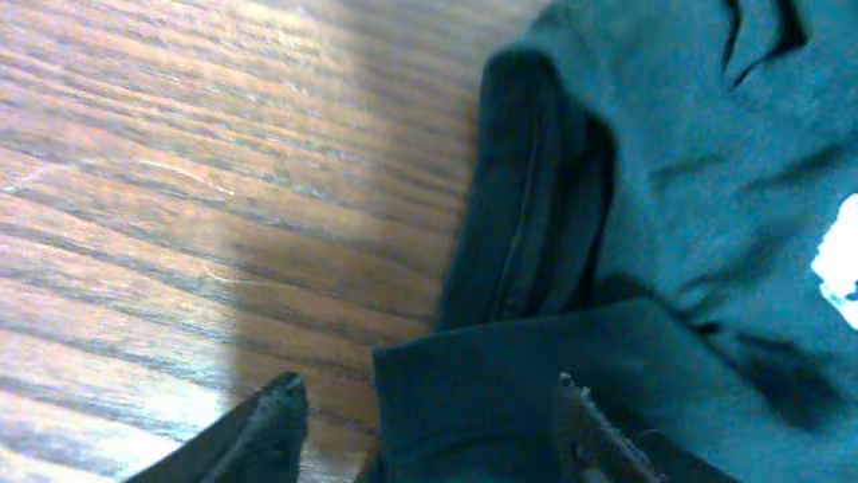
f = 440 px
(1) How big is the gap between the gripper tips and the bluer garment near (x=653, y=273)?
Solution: 6.5cm
